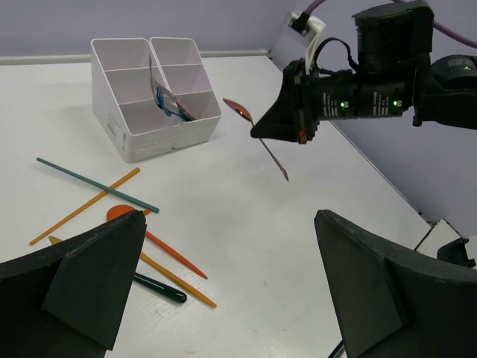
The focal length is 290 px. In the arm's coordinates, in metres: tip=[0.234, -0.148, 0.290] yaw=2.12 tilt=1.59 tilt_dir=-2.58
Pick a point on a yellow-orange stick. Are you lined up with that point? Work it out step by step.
Yellow-orange stick: pixel (135, 171)
Spot straight below the gripper: (148, 337)
Error right in the picture: about -0.070 m
Error up in the picture: about 0.241 m
Picture right, in the arm's axes = (cos(yaw), sin(yaw)) = (cos(2.12), sin(2.12)) = (-0.522, 0.853)
Picture up, in the arm's axes = (-sin(yaw), cos(yaw)) = (-0.853, -0.522)
Move = error right * picture right + error up * picture up = -0.070 * (-0.522, 0.853) + 0.241 * (-0.853, -0.522) = (-0.169, -0.186) m
Target = tip + move = (0.234, -0.148) + (-0.169, -0.186) = (0.065, -0.334) m
Distance to move = sqrt((-0.169)^2 + (-0.186)^2) = 0.251 m
Lined up (within 0.02 m)? 0.251 >= 0.02, so no
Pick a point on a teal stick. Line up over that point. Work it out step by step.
Teal stick: pixel (93, 183)
Spot straight below the gripper: (148, 337)
Error right in the picture: about -0.121 m
Error up in the picture: about 0.196 m
Picture right, in the arm's axes = (cos(yaw), sin(yaw)) = (cos(2.12), sin(2.12)) = (-0.522, 0.853)
Picture up, in the arm's axes = (-sin(yaw), cos(yaw)) = (-0.853, -0.522)
Move = error right * picture right + error up * picture up = -0.121 * (-0.522, 0.853) + 0.196 * (-0.853, -0.522) = (-0.104, -0.206) m
Target = tip + move = (0.234, -0.148) + (-0.104, -0.206) = (0.130, -0.354) m
Distance to move = sqrt((-0.104)^2 + (-0.206)^2) = 0.231 m
Already lined up (within 0.02 m)? 0.231 >= 0.02, so no
